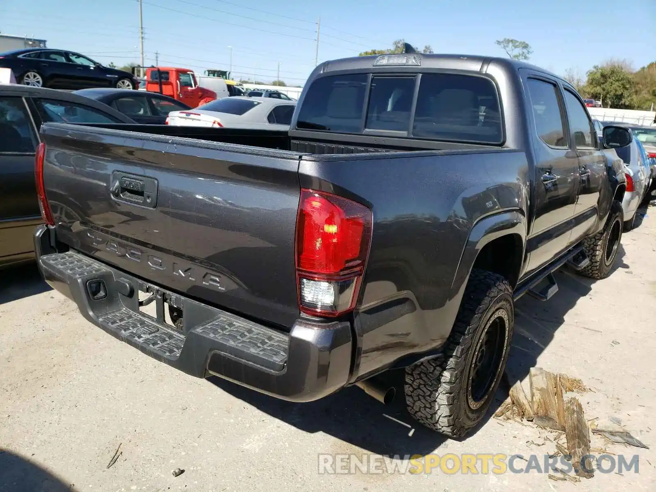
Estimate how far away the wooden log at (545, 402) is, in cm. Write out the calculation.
Edge pixels: (545, 370), (548, 427)
Actual size: about 34.7 cm
Size in the image = sqrt((548 - 545)^2 + (427 - 370)^2) = 57 px
Focal length: about 510 px
Distance = focal length * actual size / size in the image = 510 * 34.7 / 57 = 310.5 cm
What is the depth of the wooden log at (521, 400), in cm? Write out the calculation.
Edge pixels: (512, 385), (530, 421)
Actual size: about 24.3 cm
Size in the image = sqrt((530 - 512)^2 + (421 - 385)^2) = 40 px
Distance = focal length * actual size / size in the image = 510 * 24.3 / 40 = 309.8 cm
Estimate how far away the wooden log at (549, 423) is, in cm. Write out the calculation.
Edge pixels: (533, 419), (565, 425)
Actual size: about 18.6 cm
Size in the image = sqrt((565 - 533)^2 + (425 - 419)^2) = 33 px
Distance = focal length * actual size / size in the image = 510 * 18.6 / 33 = 287.5 cm
